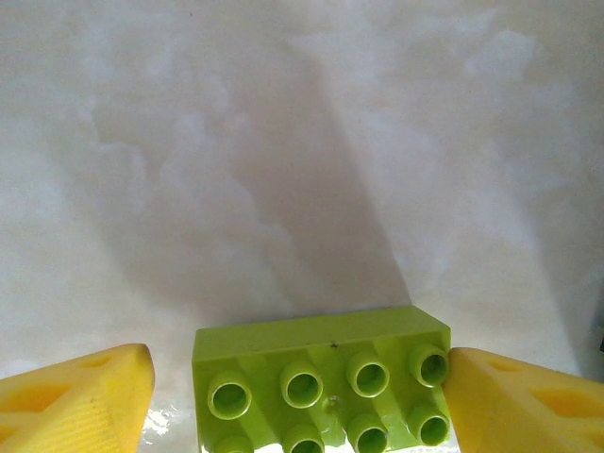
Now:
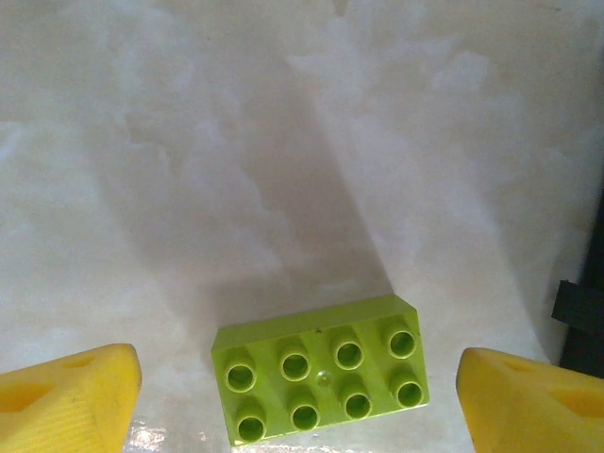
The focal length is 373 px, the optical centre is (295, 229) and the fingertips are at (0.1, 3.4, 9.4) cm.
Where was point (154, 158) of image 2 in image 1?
[127, 161]
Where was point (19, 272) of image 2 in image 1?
out of view
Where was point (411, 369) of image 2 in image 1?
[438, 400]
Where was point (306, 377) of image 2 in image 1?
[314, 404]
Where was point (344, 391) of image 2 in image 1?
[354, 423]
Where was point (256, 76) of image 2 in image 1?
[249, 61]
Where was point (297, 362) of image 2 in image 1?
[304, 384]
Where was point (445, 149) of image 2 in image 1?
[478, 149]
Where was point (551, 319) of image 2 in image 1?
[597, 351]
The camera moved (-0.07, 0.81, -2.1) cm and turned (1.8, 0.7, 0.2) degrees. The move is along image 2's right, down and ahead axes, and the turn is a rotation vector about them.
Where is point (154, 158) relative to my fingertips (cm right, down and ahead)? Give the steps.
Match in image 1: (127, 161)
Lens distortion: small
With the camera's turn undone = (127, 161) rotated by (-1.8, -0.7, -0.2) degrees = (122, 173)
Parallax in x = 122 - 154 = -32 px
Pixels from centre = 122 - 295 = -173 px
Depth = (focal length × move right - pixels from centre × move ahead) / parallax = (373 × (-0.07) - (-173) × (-2.1)) / (-32) = (-26.11 - 363.3) / (-32) = -389.41 / (-32) = 12.2 cm
Right of the camera = (x - centre x) × depth / focal length = (154 - 295) × 12.2 / 373 = -4.6 cm
Down from the camera = (y - centre y) × depth / focal length = (158 - 229) × 12.2 / 373 = -2.3 cm
From the fingertips = (right, down, depth) - fingertips = (-4.6, -2.3, 12.2) - (0.1, 3.4, 9.4) = (-4.7, -5.7, 2.8) cm
Would the fingertips close on that exact spot? no
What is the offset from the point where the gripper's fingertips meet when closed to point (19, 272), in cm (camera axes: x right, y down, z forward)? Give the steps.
Match in image 1: out of view, so can't triangulate
Estimated depth ≈ 12.1 cm
Right of the camera = (x - centre x) × depth / focal length = (19 - 295) × 12.1 / 373 = -9.0 cm
Down from the camera = (y - centre y) × depth / focal length = (272 - 229) × 12.1 / 373 = 1.4 cm
From the fingertips = (right, down, depth) - fingertips = (-9.0, 1.4, 12.1) - (0.1, 3.4, 9.4) = (-9.1, -2.0, 2.7) cm
Would the fingertips close on that exact spot? no
